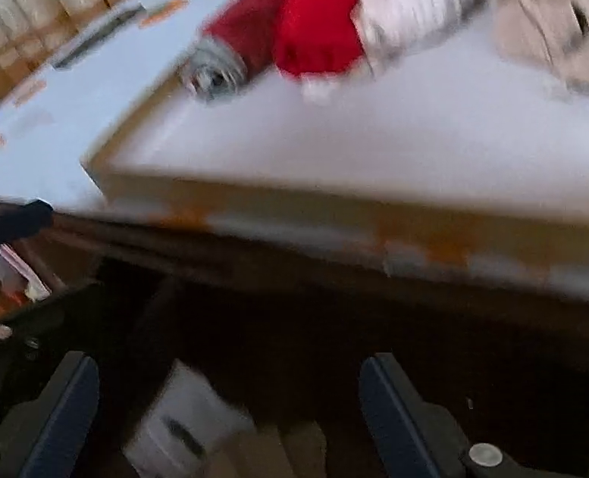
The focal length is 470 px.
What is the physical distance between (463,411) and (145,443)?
22.9 cm

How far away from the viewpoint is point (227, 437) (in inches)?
11.54

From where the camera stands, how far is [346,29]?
27.7cm

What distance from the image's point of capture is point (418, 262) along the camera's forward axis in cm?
19.0

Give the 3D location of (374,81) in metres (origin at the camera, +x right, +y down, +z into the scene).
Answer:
(0.054, -0.101, 0.289)

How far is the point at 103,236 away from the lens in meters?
0.301

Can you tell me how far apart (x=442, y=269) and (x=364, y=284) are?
0.036 meters

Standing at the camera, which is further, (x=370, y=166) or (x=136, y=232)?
(x=136, y=232)

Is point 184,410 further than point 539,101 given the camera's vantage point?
Yes

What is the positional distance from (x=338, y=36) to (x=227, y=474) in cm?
28.1

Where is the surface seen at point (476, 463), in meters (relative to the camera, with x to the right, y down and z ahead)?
(0.035, 0.040, 0.074)

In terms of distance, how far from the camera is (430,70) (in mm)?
278

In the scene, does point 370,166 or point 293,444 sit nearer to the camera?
point 370,166

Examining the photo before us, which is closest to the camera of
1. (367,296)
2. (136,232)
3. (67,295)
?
(67,295)

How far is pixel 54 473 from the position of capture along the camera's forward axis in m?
0.074

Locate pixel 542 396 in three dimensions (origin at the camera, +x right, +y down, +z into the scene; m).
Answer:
(0.172, 0.105, 0.273)

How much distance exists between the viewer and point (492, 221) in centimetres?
16.4

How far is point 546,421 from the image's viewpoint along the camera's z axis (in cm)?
26.1

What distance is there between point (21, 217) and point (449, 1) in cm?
30.7

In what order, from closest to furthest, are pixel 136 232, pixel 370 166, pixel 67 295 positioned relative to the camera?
pixel 67 295 → pixel 370 166 → pixel 136 232

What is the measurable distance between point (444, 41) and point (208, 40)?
168 millimetres

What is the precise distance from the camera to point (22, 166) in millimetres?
397

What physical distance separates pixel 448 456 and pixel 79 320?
156 mm
